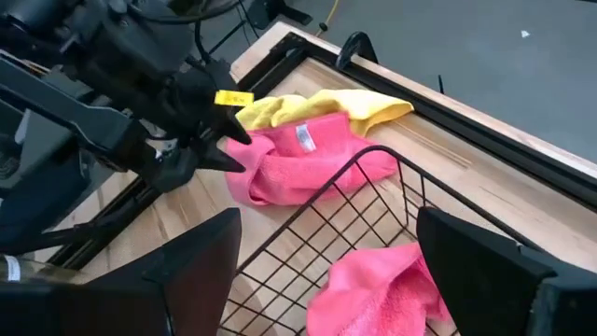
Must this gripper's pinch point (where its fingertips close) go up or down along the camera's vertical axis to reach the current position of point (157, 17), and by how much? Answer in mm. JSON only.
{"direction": "up", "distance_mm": 143}

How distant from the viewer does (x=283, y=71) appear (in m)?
0.60

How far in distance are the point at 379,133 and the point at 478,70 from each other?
1.34 m

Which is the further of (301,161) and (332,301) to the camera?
(301,161)

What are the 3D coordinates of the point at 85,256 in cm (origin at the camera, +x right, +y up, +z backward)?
(-41.4, -16.4, -57.0)

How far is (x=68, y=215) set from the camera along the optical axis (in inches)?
27.70

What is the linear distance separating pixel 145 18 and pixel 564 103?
60.30 inches

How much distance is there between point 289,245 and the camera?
1.325 feet

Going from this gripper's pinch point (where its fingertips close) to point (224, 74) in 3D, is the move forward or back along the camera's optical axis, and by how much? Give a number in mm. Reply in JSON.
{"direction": "forward", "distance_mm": 208}

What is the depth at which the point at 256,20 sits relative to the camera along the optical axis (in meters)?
2.63

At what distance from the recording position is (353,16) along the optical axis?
214.9 cm

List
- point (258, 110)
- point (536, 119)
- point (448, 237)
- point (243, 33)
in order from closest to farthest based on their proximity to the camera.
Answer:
point (448, 237) < point (258, 110) < point (536, 119) < point (243, 33)

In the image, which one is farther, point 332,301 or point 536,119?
point 536,119

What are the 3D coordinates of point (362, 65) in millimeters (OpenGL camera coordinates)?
(96, 169, -496)

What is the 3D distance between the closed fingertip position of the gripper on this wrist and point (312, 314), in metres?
0.18

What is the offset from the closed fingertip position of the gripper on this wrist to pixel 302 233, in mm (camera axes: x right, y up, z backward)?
(-12, -67, -295)

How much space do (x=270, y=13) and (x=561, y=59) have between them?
2.09m

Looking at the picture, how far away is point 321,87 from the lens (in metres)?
0.54

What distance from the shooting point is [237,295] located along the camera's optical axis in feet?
1.31

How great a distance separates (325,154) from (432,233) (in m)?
0.33

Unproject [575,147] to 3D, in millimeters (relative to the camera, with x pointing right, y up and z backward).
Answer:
(1000, 80, -1110)

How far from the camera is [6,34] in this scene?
0.24 metres

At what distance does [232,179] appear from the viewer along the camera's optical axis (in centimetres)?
46.1

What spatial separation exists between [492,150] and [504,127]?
3.5 centimetres

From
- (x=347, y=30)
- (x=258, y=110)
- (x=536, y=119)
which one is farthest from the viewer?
(x=347, y=30)

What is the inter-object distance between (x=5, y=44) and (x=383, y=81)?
0.42 m

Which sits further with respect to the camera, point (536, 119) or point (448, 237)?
point (536, 119)
